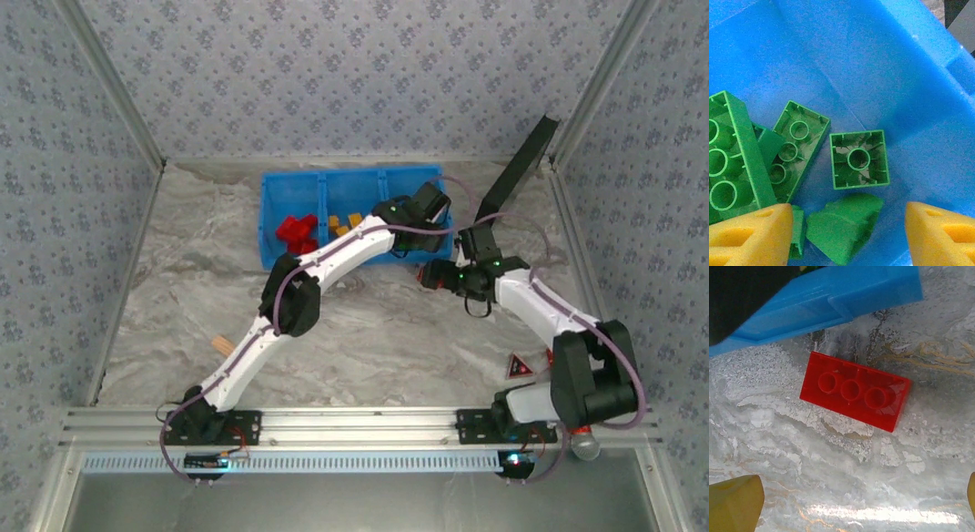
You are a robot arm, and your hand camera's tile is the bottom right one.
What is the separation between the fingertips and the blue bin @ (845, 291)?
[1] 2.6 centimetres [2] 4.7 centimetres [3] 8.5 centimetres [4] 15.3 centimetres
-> [3] 8.5 centimetres
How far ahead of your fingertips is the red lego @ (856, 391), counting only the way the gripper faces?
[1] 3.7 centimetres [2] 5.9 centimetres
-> [2] 5.9 centimetres
